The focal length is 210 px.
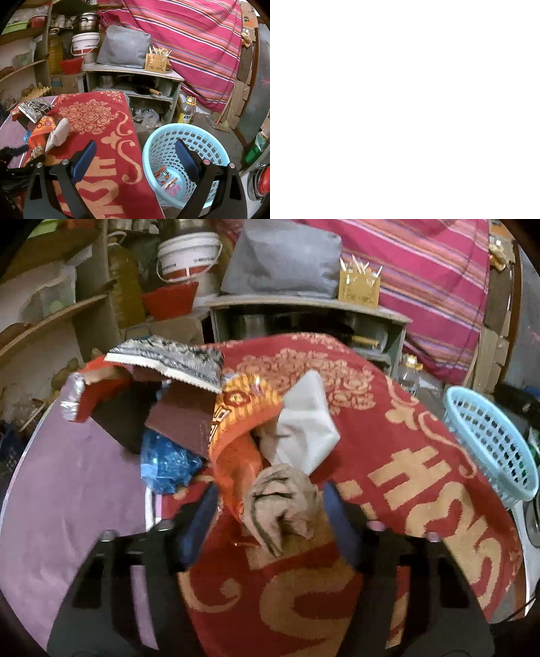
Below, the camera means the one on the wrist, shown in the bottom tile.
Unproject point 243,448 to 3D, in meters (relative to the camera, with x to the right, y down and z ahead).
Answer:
(-0.018, 0.010, 0.143)

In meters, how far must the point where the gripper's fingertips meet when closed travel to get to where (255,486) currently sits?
0.016

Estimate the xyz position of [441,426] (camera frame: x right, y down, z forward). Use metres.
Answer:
(0.218, -0.009, 0.199)

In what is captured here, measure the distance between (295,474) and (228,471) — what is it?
45 mm

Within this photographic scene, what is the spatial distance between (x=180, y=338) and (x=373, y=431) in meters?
0.628

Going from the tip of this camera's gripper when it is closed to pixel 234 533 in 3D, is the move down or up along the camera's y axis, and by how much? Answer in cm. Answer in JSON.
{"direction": "down", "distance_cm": 3.4}

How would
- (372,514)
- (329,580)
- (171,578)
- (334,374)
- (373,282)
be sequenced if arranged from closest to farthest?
(171,578) < (329,580) < (372,514) < (334,374) < (373,282)

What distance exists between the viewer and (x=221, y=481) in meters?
0.125

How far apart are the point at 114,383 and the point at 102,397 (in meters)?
0.015

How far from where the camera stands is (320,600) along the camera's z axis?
3.64 inches

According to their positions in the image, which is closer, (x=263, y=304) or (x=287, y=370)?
(x=287, y=370)

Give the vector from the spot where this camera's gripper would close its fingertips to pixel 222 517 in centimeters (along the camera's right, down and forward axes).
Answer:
(-3.4, 2.5, 0.8)

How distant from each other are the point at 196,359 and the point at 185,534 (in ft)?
0.397

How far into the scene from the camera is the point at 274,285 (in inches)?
25.85

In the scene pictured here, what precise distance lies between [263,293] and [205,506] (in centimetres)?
85.7

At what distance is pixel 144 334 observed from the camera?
573 mm

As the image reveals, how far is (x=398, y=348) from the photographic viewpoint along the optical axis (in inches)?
26.02

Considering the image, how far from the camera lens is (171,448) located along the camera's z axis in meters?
0.152

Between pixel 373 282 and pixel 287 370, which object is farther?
pixel 373 282

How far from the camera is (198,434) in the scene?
157 millimetres

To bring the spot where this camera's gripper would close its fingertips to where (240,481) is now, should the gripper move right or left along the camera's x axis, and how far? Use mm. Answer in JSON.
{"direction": "left", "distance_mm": 19}

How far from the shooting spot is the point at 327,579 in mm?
102

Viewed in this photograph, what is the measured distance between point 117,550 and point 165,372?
4.41 inches

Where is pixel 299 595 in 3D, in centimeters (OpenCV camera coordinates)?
(1.8, 9.7, 9.6)

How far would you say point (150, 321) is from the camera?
0.599m

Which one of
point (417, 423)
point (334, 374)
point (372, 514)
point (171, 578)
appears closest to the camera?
point (171, 578)

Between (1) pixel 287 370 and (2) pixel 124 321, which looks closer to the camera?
(1) pixel 287 370
